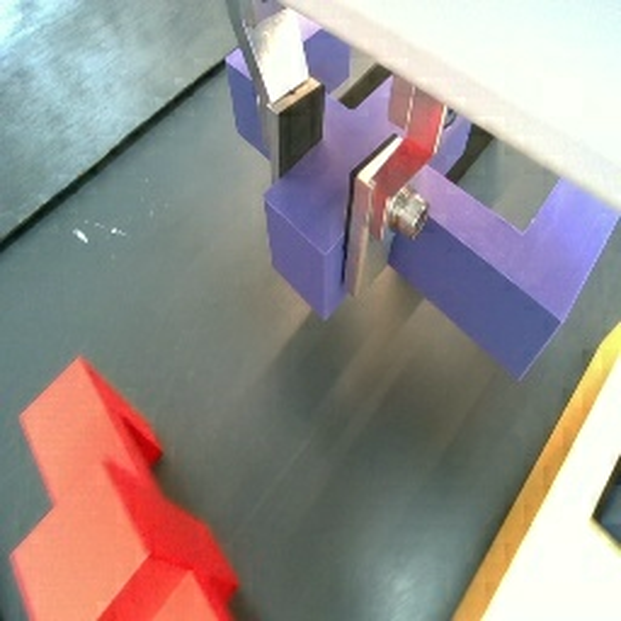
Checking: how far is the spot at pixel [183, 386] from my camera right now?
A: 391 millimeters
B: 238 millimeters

B

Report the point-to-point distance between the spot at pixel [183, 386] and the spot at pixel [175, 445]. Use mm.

28 millimeters

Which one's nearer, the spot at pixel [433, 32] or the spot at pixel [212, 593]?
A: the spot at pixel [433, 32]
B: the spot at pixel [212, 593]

A

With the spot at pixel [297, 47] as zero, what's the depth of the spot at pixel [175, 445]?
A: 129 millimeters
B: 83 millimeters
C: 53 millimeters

B

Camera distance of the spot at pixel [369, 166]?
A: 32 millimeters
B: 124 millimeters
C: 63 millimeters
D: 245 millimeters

B

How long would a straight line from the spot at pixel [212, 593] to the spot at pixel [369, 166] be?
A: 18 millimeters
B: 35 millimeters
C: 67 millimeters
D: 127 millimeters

D

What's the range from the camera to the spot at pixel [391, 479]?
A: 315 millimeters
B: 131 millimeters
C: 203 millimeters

C

